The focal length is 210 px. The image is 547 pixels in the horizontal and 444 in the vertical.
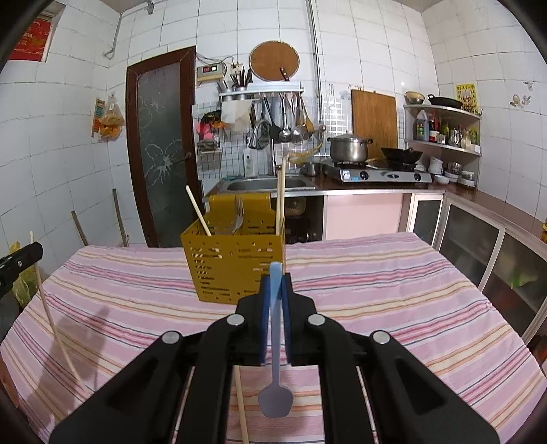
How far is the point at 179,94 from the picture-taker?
1.270 metres

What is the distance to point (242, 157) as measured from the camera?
1483 millimetres

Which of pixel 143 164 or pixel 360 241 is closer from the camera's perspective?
pixel 360 241

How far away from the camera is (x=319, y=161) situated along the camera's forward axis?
4.855ft

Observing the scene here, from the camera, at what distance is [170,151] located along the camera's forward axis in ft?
4.729

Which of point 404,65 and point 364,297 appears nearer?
point 364,297

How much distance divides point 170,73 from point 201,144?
29.46 inches

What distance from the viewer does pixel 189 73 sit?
3.937 ft

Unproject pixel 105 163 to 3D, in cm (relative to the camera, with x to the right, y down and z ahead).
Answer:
(-146.0, -52.8, 132.3)

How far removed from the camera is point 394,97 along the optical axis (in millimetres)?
1347

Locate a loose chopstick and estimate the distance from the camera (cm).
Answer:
(241,403), 16.6 cm

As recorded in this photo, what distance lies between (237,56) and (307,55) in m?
0.531

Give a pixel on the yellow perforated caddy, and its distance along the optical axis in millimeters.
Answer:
(236, 263), 297 millimeters

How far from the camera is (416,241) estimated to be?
17.80 inches

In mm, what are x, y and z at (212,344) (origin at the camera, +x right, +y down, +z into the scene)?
(-21, 40, 60)

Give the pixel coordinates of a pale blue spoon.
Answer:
[275,400]

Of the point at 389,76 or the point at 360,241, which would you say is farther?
the point at 389,76

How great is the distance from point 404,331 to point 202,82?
1.731m

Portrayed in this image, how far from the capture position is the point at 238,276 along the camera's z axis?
0.305 m

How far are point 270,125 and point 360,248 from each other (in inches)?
43.38
